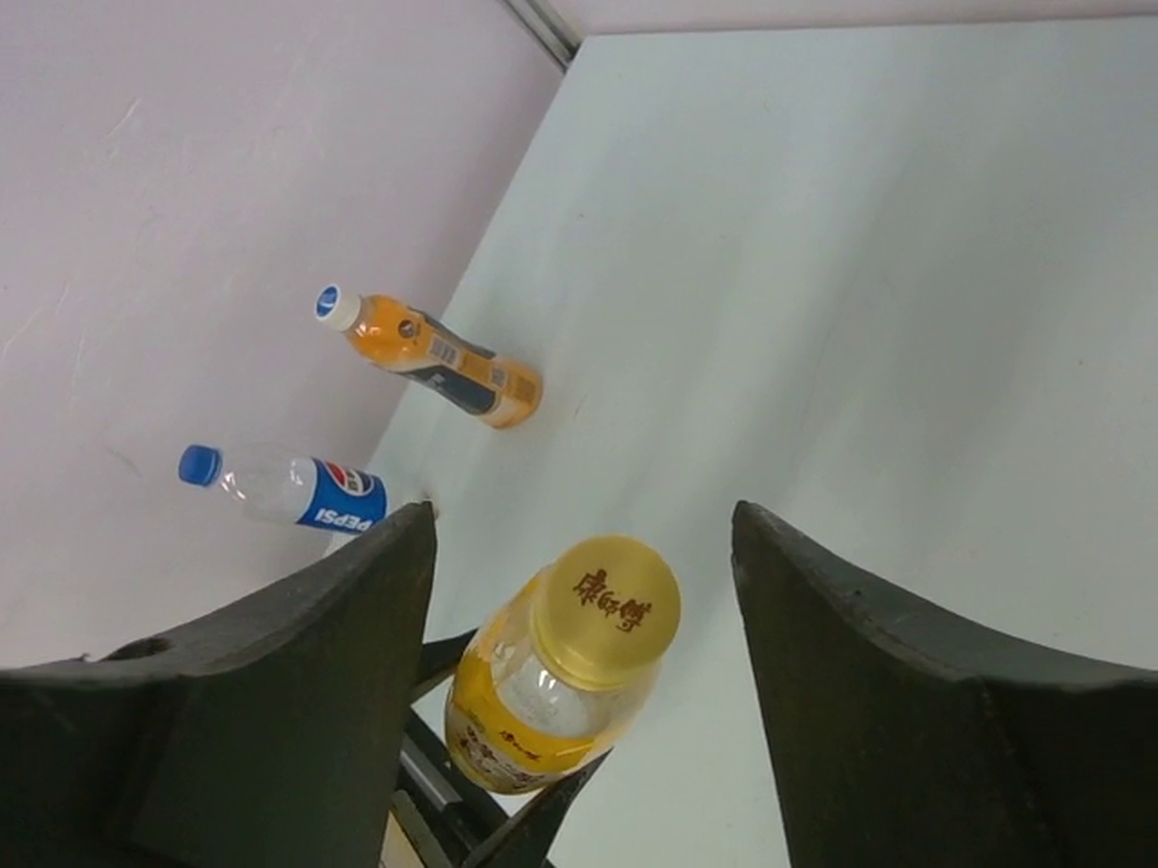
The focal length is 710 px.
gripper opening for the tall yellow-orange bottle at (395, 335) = 0.048 metres.
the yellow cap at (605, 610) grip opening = 0.034 metres.
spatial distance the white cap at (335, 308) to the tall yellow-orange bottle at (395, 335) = 0.047 metres.
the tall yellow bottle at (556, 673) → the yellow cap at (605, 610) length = 0.022 metres.
